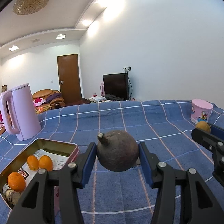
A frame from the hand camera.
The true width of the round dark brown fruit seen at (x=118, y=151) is 44 millimetres.
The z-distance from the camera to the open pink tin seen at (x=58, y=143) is 223 millimetres.
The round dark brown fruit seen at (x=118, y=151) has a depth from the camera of 97 millimetres.
